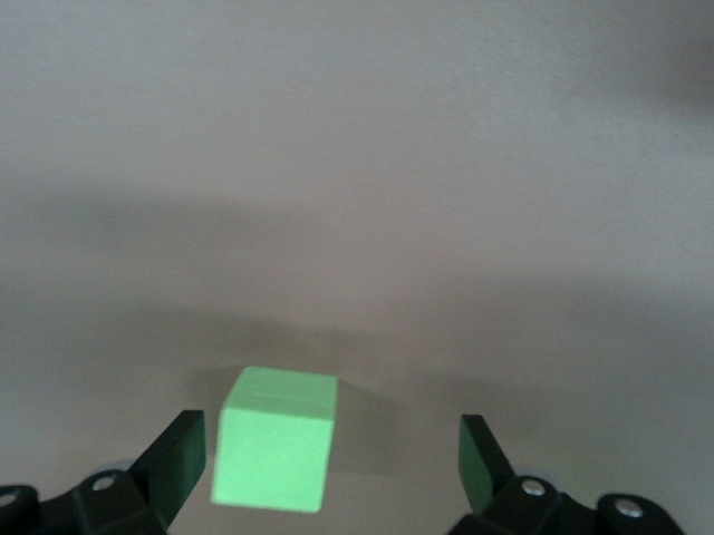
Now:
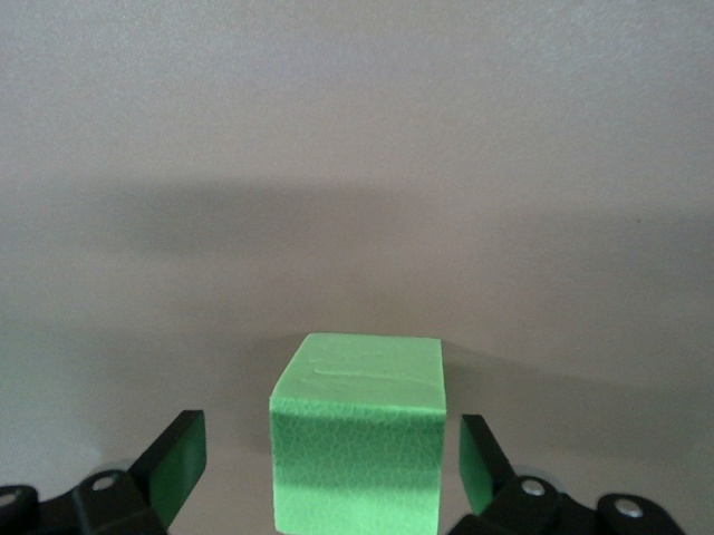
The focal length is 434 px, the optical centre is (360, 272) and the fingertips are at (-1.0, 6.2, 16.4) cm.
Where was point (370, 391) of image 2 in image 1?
[290, 409]
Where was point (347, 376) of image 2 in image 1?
[274, 398]
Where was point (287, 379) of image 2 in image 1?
[233, 397]
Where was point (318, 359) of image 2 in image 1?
[255, 384]
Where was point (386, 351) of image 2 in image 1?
[299, 382]
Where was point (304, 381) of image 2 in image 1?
[246, 399]
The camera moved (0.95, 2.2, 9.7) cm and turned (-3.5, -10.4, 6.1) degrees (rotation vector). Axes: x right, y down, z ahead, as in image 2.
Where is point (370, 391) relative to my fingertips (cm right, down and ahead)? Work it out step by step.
Match in image 1: (290, 409)
Lens distortion: small, but the parallax is too slight for a reliable depth
Estimated depth ≈ 14.5 cm
Right of the camera = (x − centre x) × depth ÷ focal length = (370 − 360) × 14.5 ÷ 434 = 0.3 cm
Down from the camera = (y − centre y) × depth ÷ focal length = (391 − 272) × 14.5 ÷ 434 = 4.0 cm
From the fingertips = (right, down, depth) − fingertips = (0.3, 4.0, 14.5) − (-1.0, 6.2, 16.4) = (1.3, -2.2, -1.9) cm
Would the fingertips close on that exact spot? no
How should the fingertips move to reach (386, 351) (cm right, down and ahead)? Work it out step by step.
Match in image 1: (299, 382)
Lens distortion: small
With the camera's turn undone = (299, 382) rotated by (3.5, 10.4, -6.1) degrees = (389, 355)
Disparity in y = 355 − 351 = 4 px, too small to triangulate
Estimated depth ≈ 17.6 cm
Right of the camera = (x − centre x) × depth ÷ focal length = (386 − 360) × 17.6 ÷ 434 = 1.1 cm
Down from the camera = (y − centre y) × depth ÷ focal length = (351 − 272) × 17.6 ÷ 434 = 3.2 cm
From the fingertips = (right, down, depth) − fingertips = (1.1, 3.2, 17.6) − (-1.0, 6.2, 16.4) = (2.1, -3.0, 1.2) cm
Would the fingertips close on that exact spot? no
